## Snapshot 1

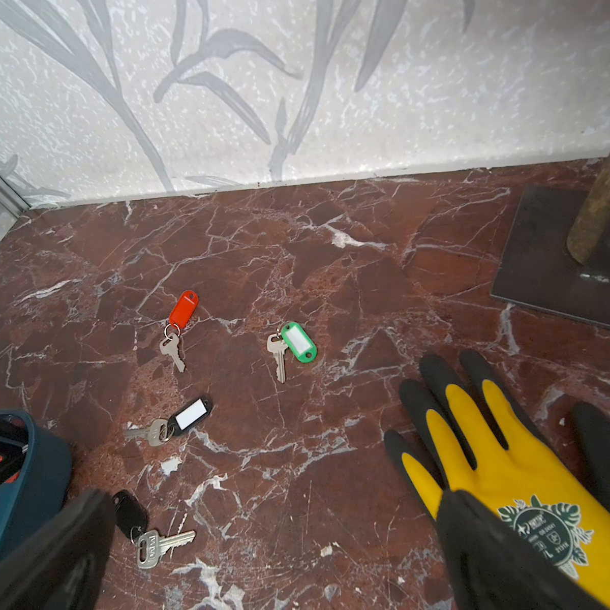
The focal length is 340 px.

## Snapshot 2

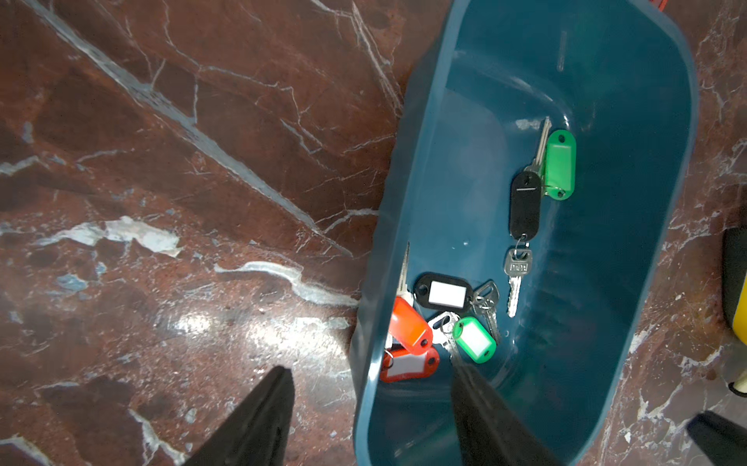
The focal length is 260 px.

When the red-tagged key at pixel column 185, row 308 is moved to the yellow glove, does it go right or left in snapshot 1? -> right
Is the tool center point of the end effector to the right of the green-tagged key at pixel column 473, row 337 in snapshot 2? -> no
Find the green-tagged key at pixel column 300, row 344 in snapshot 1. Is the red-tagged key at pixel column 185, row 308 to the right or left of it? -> left
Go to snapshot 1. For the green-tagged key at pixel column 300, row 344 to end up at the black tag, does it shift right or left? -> left
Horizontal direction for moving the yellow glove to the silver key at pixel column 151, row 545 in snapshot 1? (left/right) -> left
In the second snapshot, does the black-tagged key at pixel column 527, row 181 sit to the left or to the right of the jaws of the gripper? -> right
